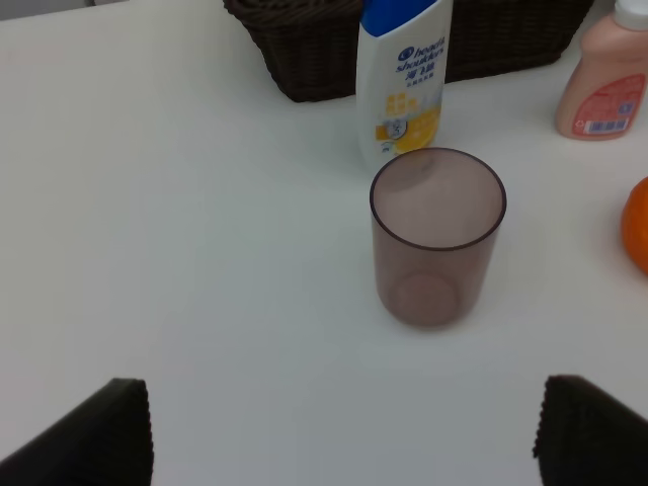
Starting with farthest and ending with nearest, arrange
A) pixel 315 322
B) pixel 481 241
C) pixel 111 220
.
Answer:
pixel 111 220 → pixel 315 322 → pixel 481 241

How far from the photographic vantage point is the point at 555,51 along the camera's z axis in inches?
20.16

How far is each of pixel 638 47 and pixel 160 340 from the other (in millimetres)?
360

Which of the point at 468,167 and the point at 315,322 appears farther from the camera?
the point at 315,322

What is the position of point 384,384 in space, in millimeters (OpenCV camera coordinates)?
(37, 87, 370)

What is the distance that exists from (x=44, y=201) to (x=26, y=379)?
0.473ft

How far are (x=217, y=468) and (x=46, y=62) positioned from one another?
41.1 centimetres

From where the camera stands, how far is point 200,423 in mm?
362

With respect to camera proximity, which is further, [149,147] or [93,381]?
[149,147]

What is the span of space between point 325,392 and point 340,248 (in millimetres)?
105

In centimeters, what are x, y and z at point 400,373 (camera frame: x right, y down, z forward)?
(4.7, 8.1, 37.4)

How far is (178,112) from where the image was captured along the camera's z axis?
20.41 inches

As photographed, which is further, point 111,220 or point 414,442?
point 111,220

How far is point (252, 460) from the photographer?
1.142ft

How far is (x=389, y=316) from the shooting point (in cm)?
39.6

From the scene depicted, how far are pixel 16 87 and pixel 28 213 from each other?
0.495 feet

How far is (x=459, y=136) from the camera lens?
0.49 meters

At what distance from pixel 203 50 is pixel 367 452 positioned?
388mm

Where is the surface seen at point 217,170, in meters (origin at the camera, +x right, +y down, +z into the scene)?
(-0.082, -0.054, 0.478)

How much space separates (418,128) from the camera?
40.9cm

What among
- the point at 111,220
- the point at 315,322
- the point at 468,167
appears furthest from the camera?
the point at 111,220

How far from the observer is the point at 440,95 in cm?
40.9

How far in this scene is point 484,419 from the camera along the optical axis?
35.5 cm
